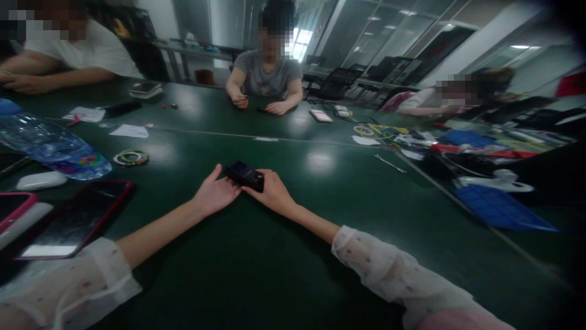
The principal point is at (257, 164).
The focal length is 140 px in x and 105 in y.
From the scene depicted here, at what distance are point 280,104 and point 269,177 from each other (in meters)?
0.62

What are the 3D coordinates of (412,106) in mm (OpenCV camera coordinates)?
(1259, -624, 1153)

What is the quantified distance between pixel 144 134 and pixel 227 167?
38.9cm

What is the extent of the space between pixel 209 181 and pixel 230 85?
2.760ft

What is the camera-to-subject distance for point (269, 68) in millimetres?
874

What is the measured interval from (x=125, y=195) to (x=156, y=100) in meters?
0.69

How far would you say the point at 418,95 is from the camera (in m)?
1.20

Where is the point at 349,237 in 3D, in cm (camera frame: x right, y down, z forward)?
(15.7, 16.7, 24.7)

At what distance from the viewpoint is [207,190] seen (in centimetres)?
28.0

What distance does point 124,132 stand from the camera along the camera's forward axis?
475 mm

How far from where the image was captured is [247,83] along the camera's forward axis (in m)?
0.97

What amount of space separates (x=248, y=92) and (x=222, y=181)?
976 mm

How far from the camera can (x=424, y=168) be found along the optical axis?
52.9cm

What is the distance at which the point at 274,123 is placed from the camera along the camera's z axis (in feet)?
2.50

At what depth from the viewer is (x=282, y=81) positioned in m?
0.91

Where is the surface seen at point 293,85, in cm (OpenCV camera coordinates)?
(22.5, -66.7, 90.5)

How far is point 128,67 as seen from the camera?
839 mm
